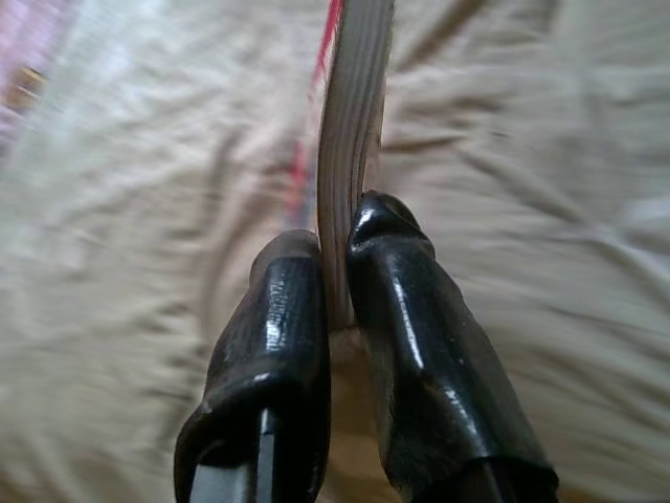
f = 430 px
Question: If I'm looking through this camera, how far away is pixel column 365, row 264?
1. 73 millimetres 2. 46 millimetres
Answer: 1

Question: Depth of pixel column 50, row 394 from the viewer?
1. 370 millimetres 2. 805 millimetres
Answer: 1

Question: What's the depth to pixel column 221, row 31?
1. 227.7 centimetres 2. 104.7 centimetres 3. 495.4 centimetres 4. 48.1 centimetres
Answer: 4

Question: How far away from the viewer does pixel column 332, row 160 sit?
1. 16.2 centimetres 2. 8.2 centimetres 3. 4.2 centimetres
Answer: 2

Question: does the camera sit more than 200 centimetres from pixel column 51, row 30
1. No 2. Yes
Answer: 1

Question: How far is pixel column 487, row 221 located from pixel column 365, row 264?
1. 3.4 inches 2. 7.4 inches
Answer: 2

